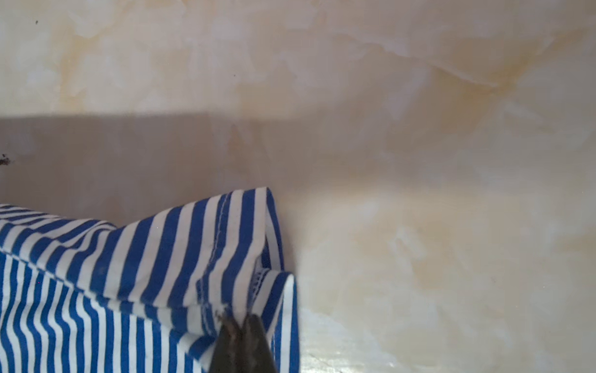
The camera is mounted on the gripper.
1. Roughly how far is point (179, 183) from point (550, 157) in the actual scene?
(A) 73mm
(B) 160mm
B
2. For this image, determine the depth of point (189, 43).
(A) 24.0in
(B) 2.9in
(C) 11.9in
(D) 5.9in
D
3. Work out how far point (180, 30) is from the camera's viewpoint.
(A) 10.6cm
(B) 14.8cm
B
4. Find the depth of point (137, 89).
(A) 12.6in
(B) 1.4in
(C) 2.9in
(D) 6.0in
D
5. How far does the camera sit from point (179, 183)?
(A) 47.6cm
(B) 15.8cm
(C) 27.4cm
B
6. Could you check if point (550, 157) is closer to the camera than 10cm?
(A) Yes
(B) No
B
